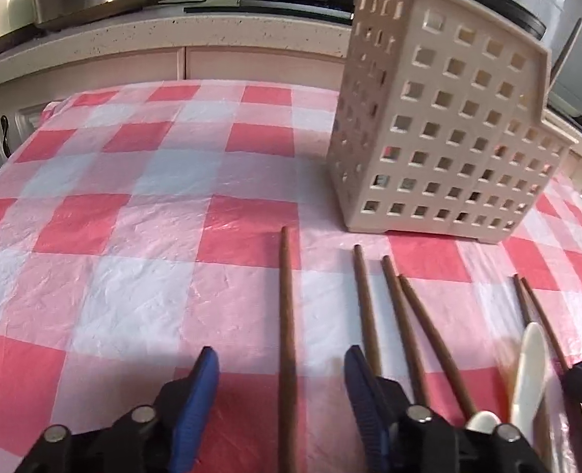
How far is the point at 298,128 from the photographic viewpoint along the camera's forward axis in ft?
0.953

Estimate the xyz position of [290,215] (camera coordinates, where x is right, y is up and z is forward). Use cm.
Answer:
(0.0, 1.3, 19.7)

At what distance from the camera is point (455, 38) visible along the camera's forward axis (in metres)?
0.104

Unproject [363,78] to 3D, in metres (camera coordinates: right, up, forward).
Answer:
(0.040, 0.088, 0.154)

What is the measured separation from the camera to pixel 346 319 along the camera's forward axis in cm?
14.8

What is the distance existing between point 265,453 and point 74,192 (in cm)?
21.1

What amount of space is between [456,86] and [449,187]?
0.064 meters

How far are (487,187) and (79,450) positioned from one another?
0.753 ft

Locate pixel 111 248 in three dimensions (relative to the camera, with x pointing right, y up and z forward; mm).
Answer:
(-102, -4, 159)

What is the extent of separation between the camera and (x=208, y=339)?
0.429ft

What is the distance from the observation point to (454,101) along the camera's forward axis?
0.420 ft

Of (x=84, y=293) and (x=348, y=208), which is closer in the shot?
(x=84, y=293)

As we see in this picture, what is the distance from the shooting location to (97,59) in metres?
0.319

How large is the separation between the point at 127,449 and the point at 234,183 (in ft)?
0.595

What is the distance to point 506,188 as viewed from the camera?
16.9cm

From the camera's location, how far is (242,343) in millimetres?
132

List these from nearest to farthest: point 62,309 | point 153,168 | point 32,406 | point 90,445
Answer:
point 90,445 < point 32,406 < point 62,309 < point 153,168

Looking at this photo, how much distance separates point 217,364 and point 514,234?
265 mm

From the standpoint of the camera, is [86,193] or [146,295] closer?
[146,295]

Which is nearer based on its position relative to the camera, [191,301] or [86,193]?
[191,301]

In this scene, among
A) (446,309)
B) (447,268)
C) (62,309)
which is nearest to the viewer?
(62,309)

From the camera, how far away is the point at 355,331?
144mm

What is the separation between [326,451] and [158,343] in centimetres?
8.6
